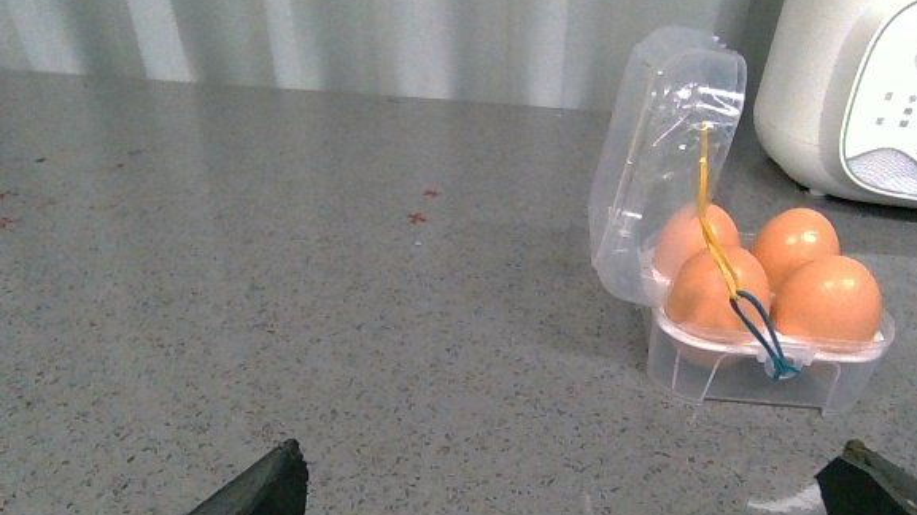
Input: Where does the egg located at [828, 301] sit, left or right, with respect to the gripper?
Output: Right, that's it.
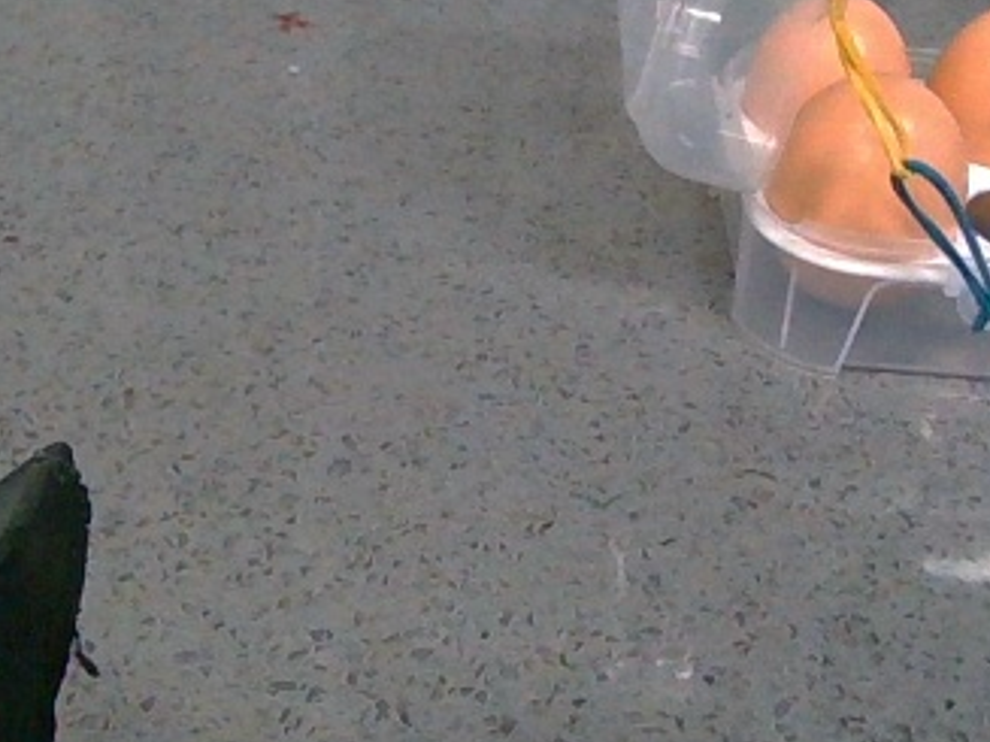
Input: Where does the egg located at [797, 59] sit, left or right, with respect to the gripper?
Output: Right, that's it.
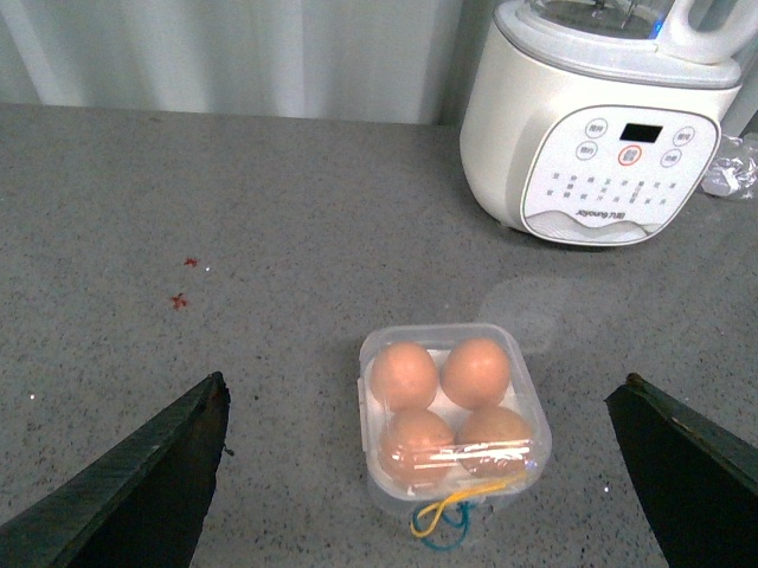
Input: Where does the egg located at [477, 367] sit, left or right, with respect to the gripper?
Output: Right, that's it.
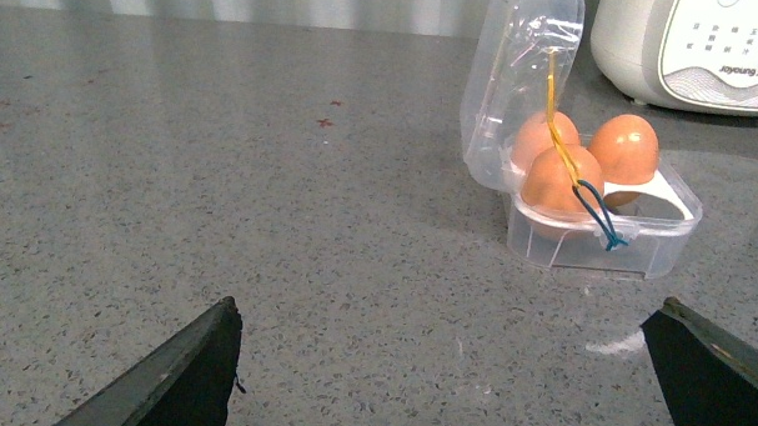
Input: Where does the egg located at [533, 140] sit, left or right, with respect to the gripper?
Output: Right, that's it.
